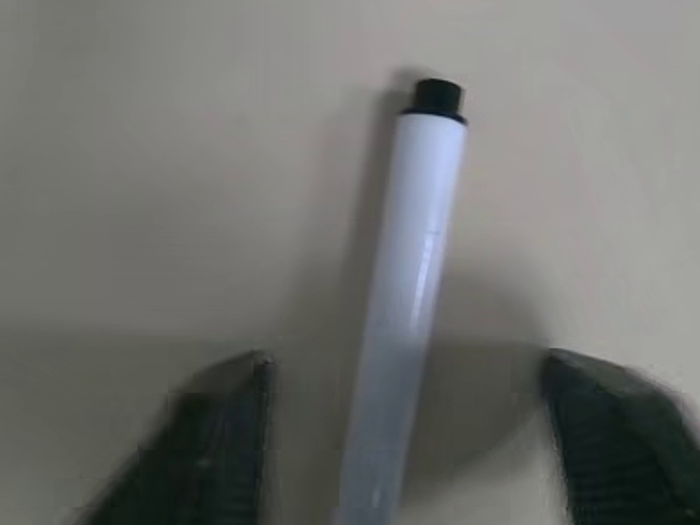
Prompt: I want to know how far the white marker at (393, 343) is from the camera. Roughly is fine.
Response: About 0.10m

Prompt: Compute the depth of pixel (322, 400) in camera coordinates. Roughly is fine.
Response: About 0.10m

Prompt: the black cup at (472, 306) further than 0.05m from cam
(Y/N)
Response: Not in this picture

